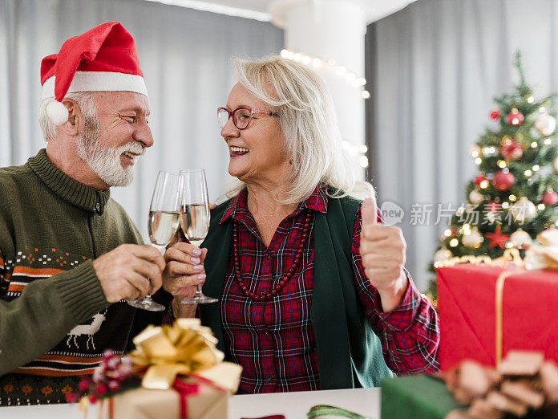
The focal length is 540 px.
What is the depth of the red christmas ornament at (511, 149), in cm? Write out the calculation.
Endpoints: (507, 135), (507, 159)
Real size ~ 14.8 cm
Size in pixels = 159 - 135 = 24 px
Distance from the camera = focal length * real size / size in pixels = 540 * 14.8 / 24 = 333.0 cm
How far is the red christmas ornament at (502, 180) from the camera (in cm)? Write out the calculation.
Endpoints: (492, 180), (514, 180)
Real size ~ 13.9 cm
Size in pixels = 514 - 492 = 22 px
Distance from the camera = focal length * real size / size in pixels = 540 * 13.9 / 22 = 341.2 cm
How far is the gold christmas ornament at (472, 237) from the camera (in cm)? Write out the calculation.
Endpoints: (464, 245), (480, 232)
Real size ~ 12.9 cm
Size in pixels = sqrt((480 - 464)**2 + (245 - 232)**2) = 21 px
Distance from the camera = focal length * real size / size in pixels = 540 * 12.9 / 21 = 331.7 cm
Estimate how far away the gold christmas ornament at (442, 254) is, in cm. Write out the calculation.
Endpoints: (434, 256), (452, 256)
Real size ~ 12.4 cm
Size in pixels = 452 - 434 = 18 px
Distance from the camera = focal length * real size / size in pixels = 540 * 12.4 / 18 = 372.0 cm
